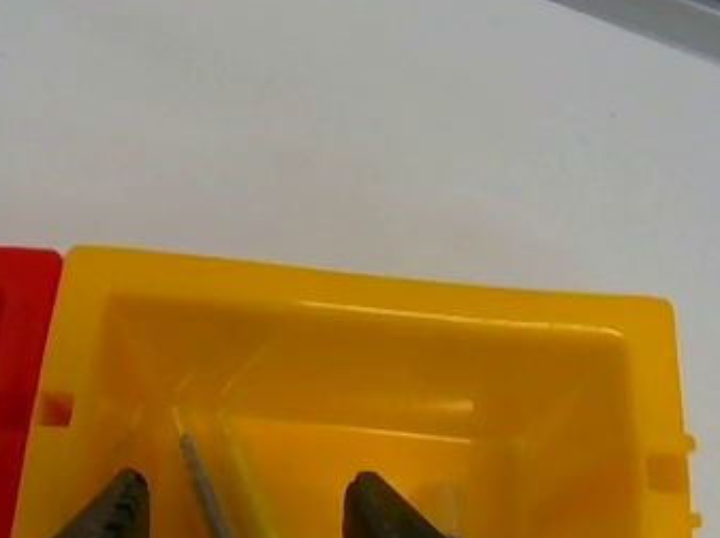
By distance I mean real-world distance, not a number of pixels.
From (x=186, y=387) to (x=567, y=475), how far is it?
0.09 m

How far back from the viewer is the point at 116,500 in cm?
12.0

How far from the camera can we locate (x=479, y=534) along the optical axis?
0.22m

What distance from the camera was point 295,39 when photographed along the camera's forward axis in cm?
29.2

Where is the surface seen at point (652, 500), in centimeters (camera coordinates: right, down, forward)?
(5.2, 4.2, 15.4)

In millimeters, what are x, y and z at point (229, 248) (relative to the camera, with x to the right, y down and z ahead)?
(-40, -6, 255)

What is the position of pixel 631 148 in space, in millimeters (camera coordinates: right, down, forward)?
(84, -37, 280)

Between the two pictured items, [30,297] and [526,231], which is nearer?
[30,297]

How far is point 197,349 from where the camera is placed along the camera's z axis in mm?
179

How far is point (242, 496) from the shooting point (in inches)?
8.44

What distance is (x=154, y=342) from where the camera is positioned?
17.7cm

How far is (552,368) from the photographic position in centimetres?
17.8

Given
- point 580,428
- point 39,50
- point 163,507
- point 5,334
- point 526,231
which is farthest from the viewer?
point 39,50

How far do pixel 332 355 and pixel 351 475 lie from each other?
56 mm

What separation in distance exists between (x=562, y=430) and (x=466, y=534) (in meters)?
0.04

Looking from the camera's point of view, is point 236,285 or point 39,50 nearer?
point 236,285

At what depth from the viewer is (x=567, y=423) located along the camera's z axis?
0.634 ft

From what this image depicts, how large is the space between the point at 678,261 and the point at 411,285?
0.12m

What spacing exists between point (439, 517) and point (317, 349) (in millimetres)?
71

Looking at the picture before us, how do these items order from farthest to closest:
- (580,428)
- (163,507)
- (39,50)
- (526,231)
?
(39,50) → (526,231) → (163,507) → (580,428)

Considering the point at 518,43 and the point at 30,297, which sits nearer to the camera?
the point at 30,297

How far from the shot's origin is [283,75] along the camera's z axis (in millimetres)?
285

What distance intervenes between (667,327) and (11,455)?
0.13 metres
